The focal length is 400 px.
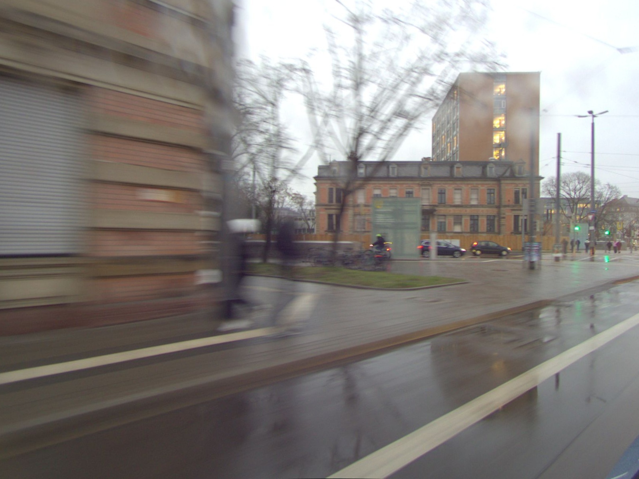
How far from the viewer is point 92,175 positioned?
19.1 ft

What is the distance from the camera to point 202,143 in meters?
6.91

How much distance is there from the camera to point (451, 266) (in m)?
19.8

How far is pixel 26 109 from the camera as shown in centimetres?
560

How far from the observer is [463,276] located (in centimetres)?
1488

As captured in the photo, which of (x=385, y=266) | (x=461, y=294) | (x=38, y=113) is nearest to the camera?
(x=38, y=113)

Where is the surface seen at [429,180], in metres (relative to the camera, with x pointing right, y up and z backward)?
(17.73, 9.09, -62.72)

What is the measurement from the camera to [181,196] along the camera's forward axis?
22.0 feet

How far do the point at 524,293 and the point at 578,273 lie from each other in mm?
7451

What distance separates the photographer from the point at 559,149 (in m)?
27.5

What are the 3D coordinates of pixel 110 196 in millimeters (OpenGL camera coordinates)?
(-3083, 618, -6026)

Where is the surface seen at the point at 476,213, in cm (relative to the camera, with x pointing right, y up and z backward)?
(2515, 397, -6231)

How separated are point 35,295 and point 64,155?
1.94 meters

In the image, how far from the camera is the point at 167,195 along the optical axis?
6.57 metres

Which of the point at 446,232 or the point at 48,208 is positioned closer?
the point at 48,208

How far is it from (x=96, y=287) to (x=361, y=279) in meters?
8.30

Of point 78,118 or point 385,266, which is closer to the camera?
point 78,118

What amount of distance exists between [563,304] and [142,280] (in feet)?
30.3

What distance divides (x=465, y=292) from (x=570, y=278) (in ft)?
22.2

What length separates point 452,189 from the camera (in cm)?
6246

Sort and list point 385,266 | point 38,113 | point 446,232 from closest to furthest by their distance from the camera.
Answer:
1. point 38,113
2. point 385,266
3. point 446,232

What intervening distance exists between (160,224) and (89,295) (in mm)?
1402
